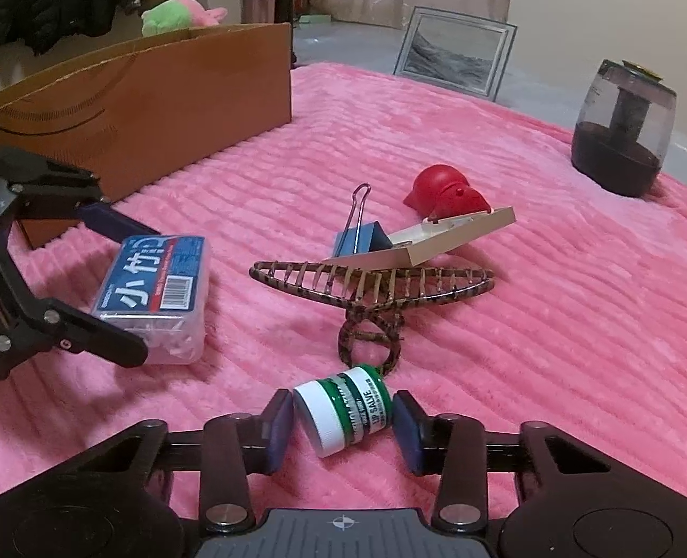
Query: closer to camera: the surface at 160,15 or the surface at 614,406?
1: the surface at 160,15 2: the surface at 614,406
Result: 2
Query: Using depth, how far is the surface at 20,128 from the surface at 138,397?
1: 0.115 m 2: 0.229 m 3: 0.455 m
Result: 2
Query: Would you say the surface at 574,75 is behind the surface at 410,225, depth-wise, from the camera's view?
1: No 2: Yes
Result: 2
Query: Distance, the surface at 160,15 to the surface at 574,75?
1: 2.166 m 2: 1.126 m
Result: 2
Query: distance from the surface at 614,406 to the surface at 313,507?
1: 0.103 m 2: 0.164 m
Result: 2
